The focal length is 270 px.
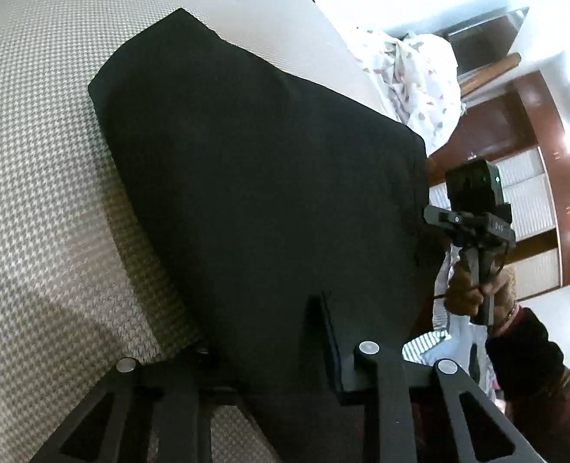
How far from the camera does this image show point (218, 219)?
10.7 centimetres

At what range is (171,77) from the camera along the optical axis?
0.340 feet

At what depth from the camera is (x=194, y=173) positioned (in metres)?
0.103

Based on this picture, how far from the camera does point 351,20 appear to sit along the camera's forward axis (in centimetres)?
72.7

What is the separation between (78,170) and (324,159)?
0.467ft

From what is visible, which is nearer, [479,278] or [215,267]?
[215,267]

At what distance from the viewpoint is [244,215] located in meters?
0.117

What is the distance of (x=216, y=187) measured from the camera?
11.1cm

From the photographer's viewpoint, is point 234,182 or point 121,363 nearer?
point 121,363

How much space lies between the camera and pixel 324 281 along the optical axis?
0.136m

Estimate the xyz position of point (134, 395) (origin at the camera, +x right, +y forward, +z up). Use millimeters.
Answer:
(-43, 56, -47)

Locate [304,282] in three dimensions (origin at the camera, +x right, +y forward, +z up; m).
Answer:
(0.010, 0.127, -0.025)

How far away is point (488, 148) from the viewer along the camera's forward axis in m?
2.934

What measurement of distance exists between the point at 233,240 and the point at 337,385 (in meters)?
0.069

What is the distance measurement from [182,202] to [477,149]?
432.7 centimetres

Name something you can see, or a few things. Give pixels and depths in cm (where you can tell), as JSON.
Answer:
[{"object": "glossy wooden wardrobe", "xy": [561, 176]}, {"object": "checked bed cover", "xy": [26, 176]}, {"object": "black pants", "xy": [263, 176], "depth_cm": 13.2}]

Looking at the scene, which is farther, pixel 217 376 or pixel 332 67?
pixel 332 67

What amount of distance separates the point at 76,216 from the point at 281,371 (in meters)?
0.102
